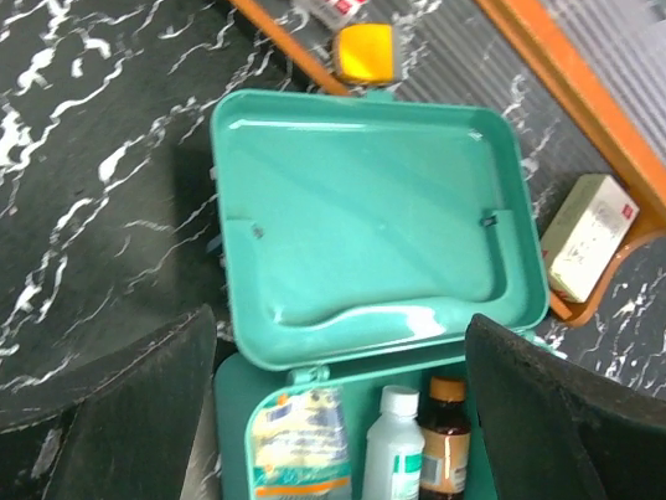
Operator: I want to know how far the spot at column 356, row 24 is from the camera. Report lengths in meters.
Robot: About 0.37 meters
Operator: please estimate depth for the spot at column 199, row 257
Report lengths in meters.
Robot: About 0.35 meters
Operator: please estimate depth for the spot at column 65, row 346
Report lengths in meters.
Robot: About 0.32 meters
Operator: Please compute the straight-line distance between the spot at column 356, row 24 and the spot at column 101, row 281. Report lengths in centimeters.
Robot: About 26 centimeters
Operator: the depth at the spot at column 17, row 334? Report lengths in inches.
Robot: About 12 inches
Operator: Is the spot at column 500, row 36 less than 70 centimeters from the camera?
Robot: Yes
